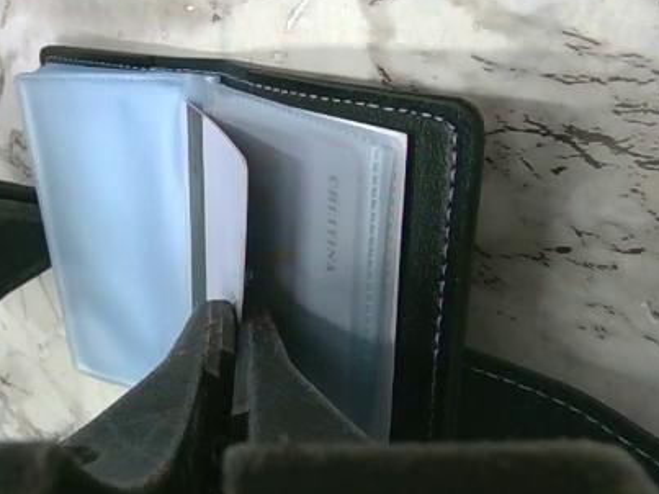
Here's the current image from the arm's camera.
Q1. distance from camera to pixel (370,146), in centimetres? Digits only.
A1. 13.0

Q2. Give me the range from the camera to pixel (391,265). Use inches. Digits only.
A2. 5.3

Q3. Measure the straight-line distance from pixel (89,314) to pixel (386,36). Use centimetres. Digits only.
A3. 12.5

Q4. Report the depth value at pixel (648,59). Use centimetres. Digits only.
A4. 10.4

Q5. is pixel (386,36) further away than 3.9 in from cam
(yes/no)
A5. Yes.

